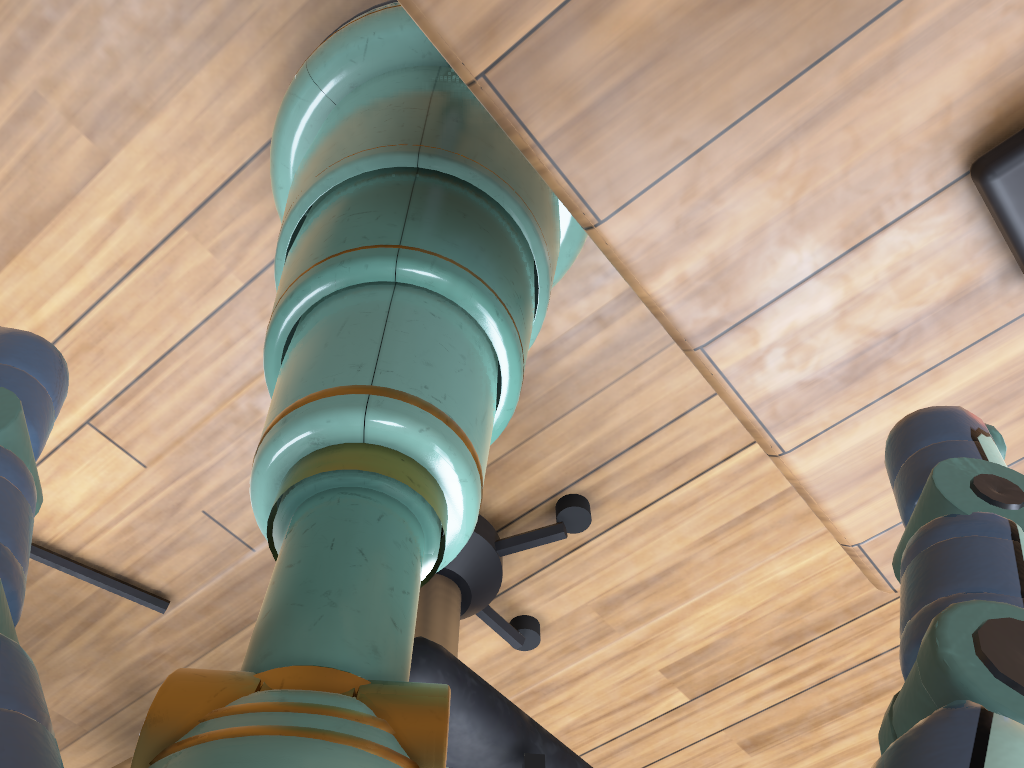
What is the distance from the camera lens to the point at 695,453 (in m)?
1.640

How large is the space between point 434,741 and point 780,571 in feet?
5.091

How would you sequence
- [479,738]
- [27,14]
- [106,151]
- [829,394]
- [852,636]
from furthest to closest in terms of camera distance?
[852,636] → [106,151] → [27,14] → [479,738] → [829,394]

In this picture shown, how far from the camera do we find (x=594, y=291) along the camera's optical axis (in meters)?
1.460

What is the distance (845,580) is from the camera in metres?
1.816

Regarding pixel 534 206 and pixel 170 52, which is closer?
pixel 534 206

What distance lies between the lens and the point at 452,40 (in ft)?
1.759

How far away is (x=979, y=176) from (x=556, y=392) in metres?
1.043

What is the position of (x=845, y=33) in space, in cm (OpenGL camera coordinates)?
(21.0, 22.1, -53.4)

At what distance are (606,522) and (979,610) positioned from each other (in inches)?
66.74

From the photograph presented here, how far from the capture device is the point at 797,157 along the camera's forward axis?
0.574 metres

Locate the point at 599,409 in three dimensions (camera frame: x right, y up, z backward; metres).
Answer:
(0.164, -0.048, -1.586)

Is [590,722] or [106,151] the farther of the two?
[590,722]

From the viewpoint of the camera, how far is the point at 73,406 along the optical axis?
1.578 meters

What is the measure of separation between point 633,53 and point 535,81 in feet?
0.212

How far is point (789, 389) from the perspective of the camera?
671mm

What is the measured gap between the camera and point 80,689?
198.8 centimetres

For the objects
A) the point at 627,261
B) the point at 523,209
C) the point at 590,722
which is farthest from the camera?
the point at 590,722

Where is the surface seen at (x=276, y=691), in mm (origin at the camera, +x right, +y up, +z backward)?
(-113, -147, -406)

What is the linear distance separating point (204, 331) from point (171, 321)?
58mm

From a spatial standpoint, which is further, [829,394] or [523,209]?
[523,209]

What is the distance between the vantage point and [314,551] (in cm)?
50.1

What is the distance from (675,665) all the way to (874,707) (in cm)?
51.6
